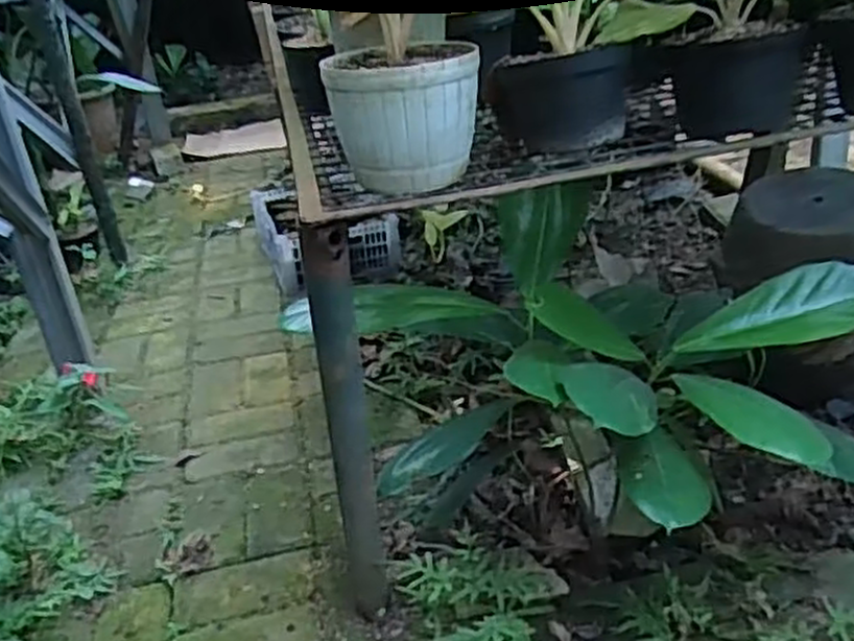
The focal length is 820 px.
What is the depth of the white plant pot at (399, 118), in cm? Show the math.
Opposite edges: (321, 80), (478, 80)
Real size ≈ 16.1 cm
Apparent size = 478 - 321 = 157 px
Depth = focal length * real size / apparent size = 820 * 16.1 / 157 = 84.1 cm
